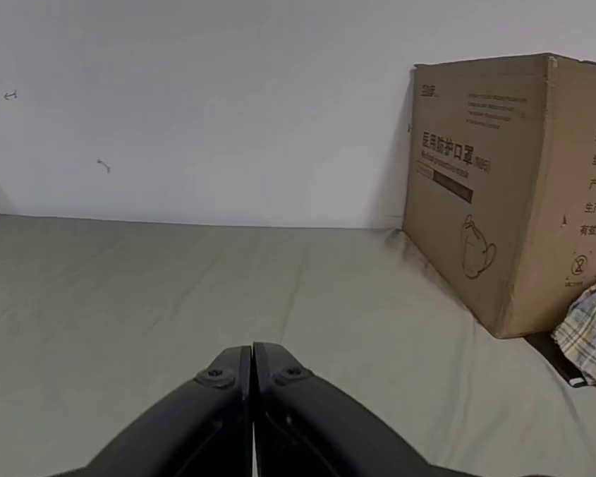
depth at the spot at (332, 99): 42.8 inches
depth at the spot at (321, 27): 39.6 inches
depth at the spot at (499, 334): 26.7 inches
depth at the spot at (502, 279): 26.7 inches
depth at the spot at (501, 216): 27.1 inches
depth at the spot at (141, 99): 41.0 inches
